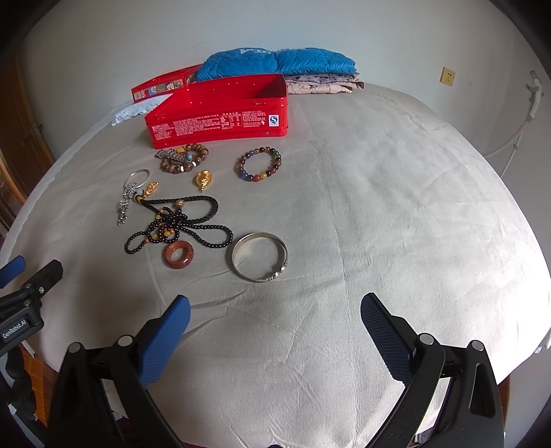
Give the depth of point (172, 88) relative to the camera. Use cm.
about 51.6 centimetres

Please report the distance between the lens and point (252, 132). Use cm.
about 31.1 centimetres

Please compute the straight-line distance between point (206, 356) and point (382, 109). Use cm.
about 61.9 centimetres

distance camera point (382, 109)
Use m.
about 0.437 metres

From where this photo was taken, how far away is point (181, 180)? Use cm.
about 25.6 centimetres

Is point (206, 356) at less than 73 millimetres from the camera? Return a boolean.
false

